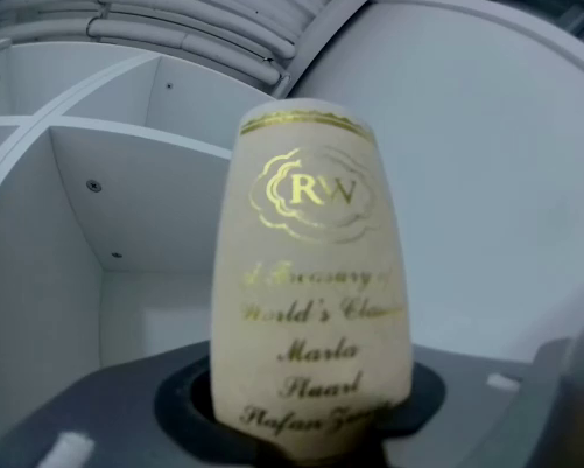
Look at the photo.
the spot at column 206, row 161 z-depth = 139 mm
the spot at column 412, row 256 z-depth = 405 mm
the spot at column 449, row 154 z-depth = 349 mm
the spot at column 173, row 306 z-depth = 242 mm
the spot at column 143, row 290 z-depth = 227 mm
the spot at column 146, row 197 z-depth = 144 mm
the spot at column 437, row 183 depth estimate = 373 mm
